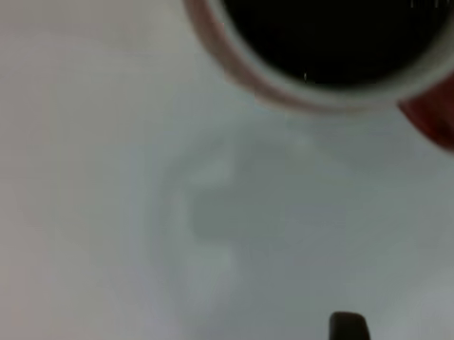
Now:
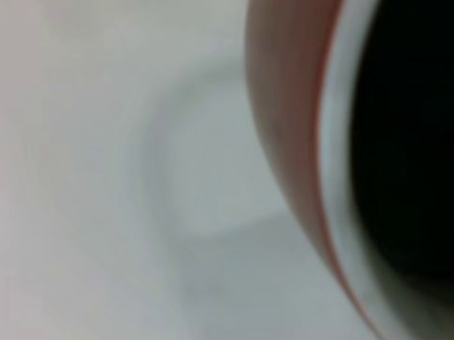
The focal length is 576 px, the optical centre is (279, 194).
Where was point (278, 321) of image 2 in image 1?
[193, 112]
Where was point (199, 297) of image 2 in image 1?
[130, 115]
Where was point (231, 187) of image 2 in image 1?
[110, 21]
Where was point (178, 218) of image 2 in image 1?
[86, 60]
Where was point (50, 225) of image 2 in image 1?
[5, 99]
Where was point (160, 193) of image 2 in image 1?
[66, 45]
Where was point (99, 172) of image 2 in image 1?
[18, 46]
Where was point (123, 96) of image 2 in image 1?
out of view
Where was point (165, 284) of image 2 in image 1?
[101, 114]
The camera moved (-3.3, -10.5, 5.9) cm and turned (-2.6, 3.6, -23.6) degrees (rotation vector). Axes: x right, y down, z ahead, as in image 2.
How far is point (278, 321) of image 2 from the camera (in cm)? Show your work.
In image 1: (193, 112)
Lens distortion: small
Corrected for the turn = (193, 112) rotated by (2.6, -3.6, 23.6) degrees = (202, 49)
Parallax in y = 49 − 321 = -272 px
Pixels from centre = 49 − 194 = -145 px
Depth = (focal length × move down − pixels from centre × move ahead) / parallax = (576 × (-10.5) − (-145) × 5.9) / (-272) = (-6048 − (-855.5)) / (-272) = -5192.5 / (-272) = 19.1 cm
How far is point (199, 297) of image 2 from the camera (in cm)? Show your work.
In image 1: (130, 115)
Lens distortion: small
Corrected for the turn = (130, 115) rotated by (2.6, -3.6, 23.6) degrees = (141, 25)
Parallax in y = 25 − 297 = -272 px
Pixels from centre = 25 − 194 = -169 px
Depth = (focal length × move down − pixels from centre × move ahead) / parallax = (576 × (-10.5) − (-169) × 5.9) / (-272) = (-6048 − (-997.1)) / (-272) = -5050.9 / (-272) = 18.6 cm
